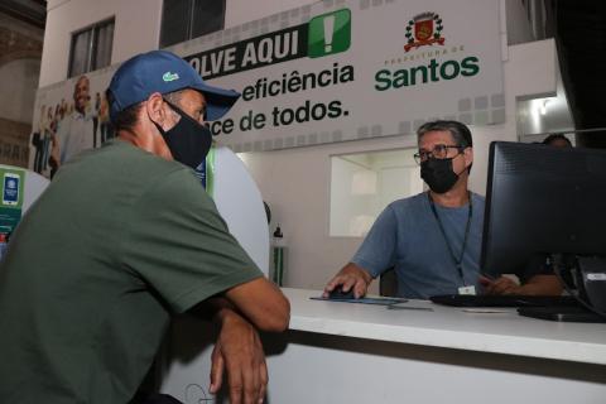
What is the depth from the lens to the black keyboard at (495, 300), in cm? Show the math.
Edge pixels: (430, 299), (578, 301)
True size parallel to the image plane ≈ 39.3 cm
Apparent size = √((578 − 430)² + (301 − 299)²) = 148 px
Focal length ≈ 470 px
Depth = focal length × true size / apparent size = 470 × 39.3 / 148 = 124.8 cm
